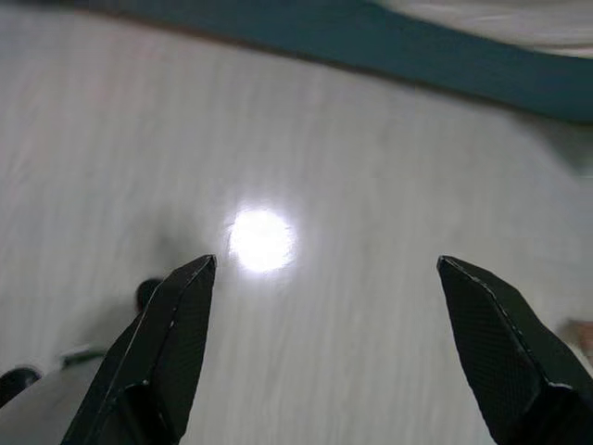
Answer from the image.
What's the range from the camera to pixel (95, 252)? Measure in mm.

roughly 626 millimeters

I want the one farther from the camera, pixel (193, 174) or pixel (498, 408).

pixel (193, 174)

Give me the depth of pixel (246, 301). Measure in mm.

roughly 684 millimeters

Estimate the camera's range to pixel (386, 375). Measure in mm.

roughly 739 millimeters

